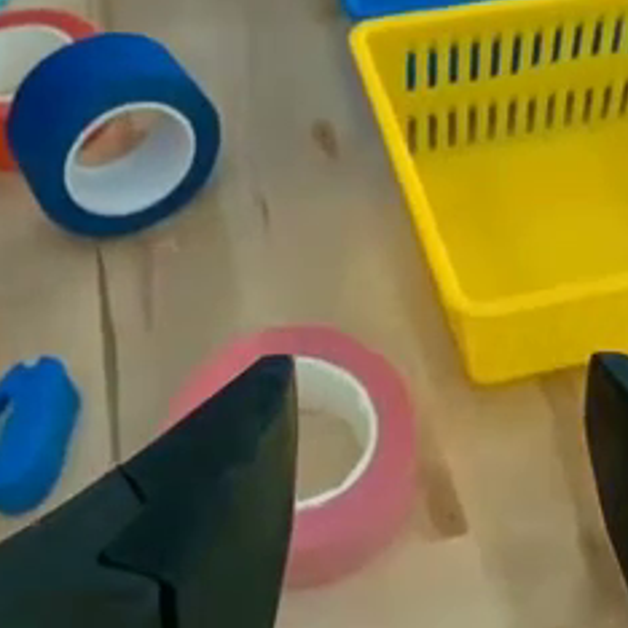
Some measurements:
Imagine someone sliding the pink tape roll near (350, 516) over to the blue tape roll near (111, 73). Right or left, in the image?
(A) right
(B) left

B

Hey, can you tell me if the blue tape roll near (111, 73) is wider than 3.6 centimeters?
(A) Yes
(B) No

A

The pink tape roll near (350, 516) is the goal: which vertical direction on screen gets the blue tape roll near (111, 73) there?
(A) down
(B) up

A

